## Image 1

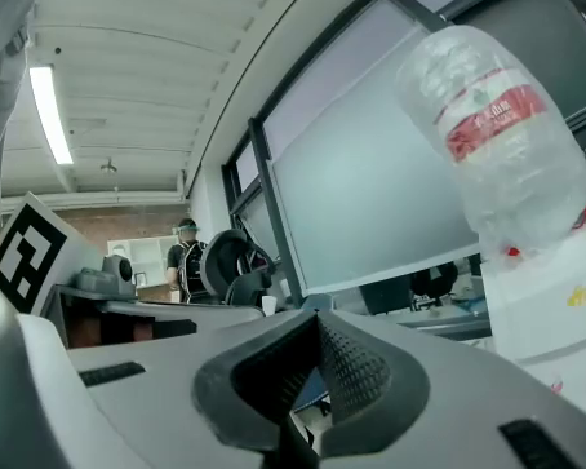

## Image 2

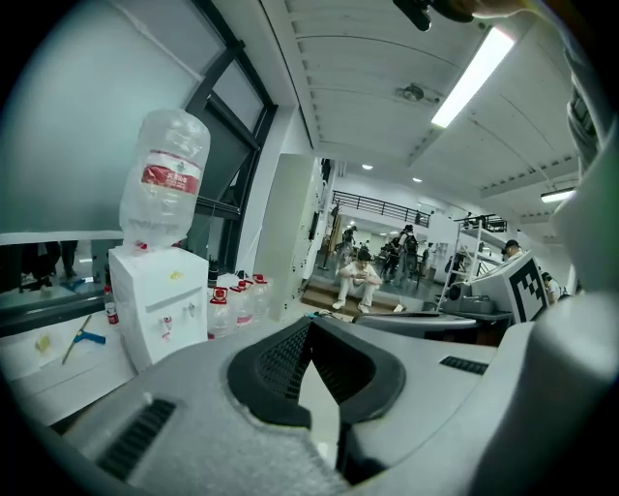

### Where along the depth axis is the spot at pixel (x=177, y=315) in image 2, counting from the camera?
~412 mm

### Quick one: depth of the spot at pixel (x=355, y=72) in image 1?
~994 mm

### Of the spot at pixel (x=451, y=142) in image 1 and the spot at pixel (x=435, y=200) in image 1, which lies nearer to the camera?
the spot at pixel (x=451, y=142) in image 1

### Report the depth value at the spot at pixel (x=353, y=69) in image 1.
~1001 mm

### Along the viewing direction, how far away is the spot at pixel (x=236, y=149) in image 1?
~2346 mm

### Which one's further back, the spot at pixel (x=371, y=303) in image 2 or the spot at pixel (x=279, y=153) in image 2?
the spot at pixel (x=371, y=303) in image 2

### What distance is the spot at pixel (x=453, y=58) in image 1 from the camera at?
~191 mm

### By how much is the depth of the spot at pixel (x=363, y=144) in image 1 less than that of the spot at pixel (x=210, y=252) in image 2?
622 mm

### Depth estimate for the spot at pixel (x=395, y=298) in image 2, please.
~2391 mm

